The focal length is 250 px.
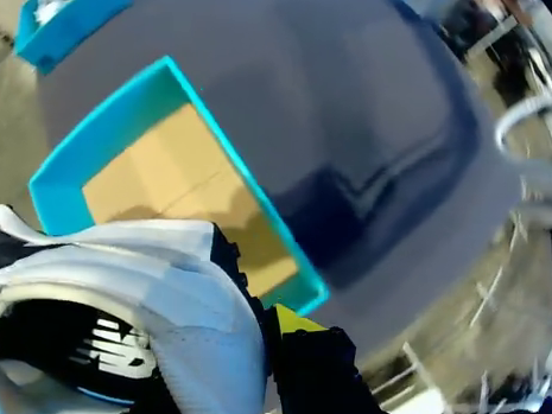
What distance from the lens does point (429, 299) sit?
0.422 meters

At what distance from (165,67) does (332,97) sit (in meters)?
0.293

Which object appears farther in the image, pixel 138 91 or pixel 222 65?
pixel 222 65

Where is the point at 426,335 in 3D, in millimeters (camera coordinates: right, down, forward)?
(969, 795, 1224)

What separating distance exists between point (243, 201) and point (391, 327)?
1.226ft

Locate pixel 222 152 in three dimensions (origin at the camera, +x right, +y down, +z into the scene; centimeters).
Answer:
(-8.8, -9.1, 40.4)

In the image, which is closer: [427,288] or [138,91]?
[138,91]

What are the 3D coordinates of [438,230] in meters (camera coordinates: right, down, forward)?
(0.328, 0.046, 0.427)

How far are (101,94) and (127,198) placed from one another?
9.95 inches

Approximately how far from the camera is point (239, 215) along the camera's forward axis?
402 mm

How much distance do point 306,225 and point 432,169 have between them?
0.287m

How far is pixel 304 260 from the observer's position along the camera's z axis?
27.3cm

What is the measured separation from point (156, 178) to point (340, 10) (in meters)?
0.549

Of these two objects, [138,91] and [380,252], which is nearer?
[138,91]

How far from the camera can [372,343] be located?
41.3cm

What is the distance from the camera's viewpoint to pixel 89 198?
0.387 meters

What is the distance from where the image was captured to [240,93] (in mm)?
416

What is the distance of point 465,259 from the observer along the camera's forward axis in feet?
1.411

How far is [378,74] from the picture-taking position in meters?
0.433

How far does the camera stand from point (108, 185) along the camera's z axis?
39.1cm

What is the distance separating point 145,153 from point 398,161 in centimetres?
46.2
